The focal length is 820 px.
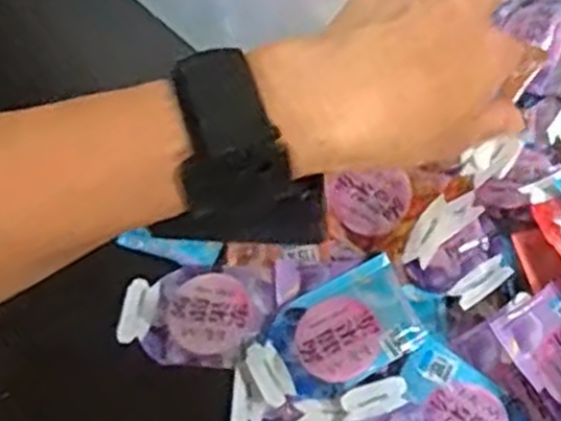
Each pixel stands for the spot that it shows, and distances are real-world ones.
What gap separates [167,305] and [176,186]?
0.122 metres

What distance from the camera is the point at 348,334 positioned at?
0.368 metres

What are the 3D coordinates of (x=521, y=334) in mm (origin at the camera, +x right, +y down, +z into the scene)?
(105, 54, 346)

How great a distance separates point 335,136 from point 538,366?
0.465 feet

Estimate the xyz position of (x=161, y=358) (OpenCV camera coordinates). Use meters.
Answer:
(-0.054, 0.069, 0.389)

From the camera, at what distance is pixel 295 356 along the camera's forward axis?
36.7 centimetres

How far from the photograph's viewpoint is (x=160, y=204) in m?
0.290

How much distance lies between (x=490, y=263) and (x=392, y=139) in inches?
4.65

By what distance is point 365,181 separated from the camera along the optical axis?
1.290 ft

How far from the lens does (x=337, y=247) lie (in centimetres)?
39.0

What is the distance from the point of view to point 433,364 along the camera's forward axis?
0.363 metres

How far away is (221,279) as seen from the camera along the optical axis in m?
0.394

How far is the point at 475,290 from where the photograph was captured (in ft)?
1.221

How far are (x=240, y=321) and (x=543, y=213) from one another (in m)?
0.148

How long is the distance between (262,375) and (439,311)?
8.6 cm

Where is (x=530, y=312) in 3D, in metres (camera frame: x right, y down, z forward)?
(0.110, 0.045, 0.351)

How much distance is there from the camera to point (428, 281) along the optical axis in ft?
1.248

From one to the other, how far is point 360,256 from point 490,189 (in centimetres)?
7.2
